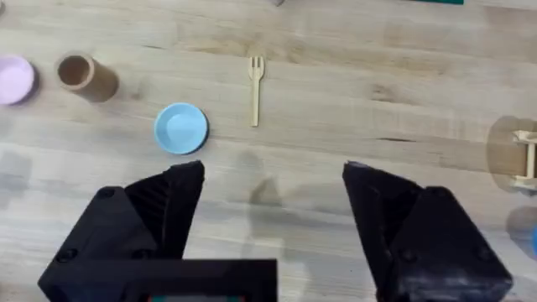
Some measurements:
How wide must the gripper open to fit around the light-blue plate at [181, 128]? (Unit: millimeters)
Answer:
80
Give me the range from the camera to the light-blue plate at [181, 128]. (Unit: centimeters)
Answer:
46.3
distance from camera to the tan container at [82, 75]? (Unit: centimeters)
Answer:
45.8
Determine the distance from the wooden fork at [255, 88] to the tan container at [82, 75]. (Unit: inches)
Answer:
10.2
